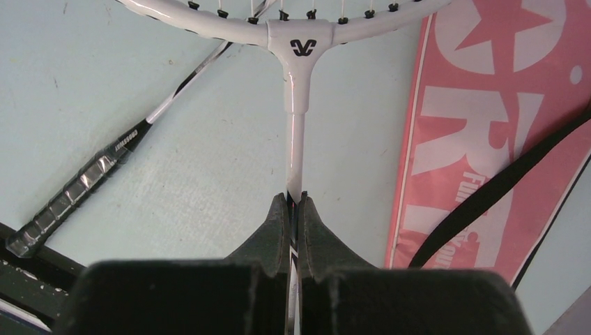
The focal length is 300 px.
**Question:** How far does the spot at (534, 318) lie from the point of view of this shot? In inches, please. Answer in a sentence.
**Answer:** It's roughly 13.9 inches from the lens.

**Question:** Could you estimate how far the spot at (365, 43) is from the camera? In inches, please. Tell me briefly.
**Answer:** Somewhere near 11.2 inches.

**Question:** Compute the depth of the spot at (475, 128) in camera coordinates. In inches, please. Answer in a sentence.
**Answer:** That's 10.7 inches.

**Question:** What is the distance between the camera and the spot at (157, 186)? In inches, please. Answer in a sentence.
**Answer:** It's 12.4 inches away.

**Question:** distance between the spot at (188, 175) and the spot at (10, 151)? In inches, please. Answer in a sentence.
**Answer:** It's about 7.3 inches.

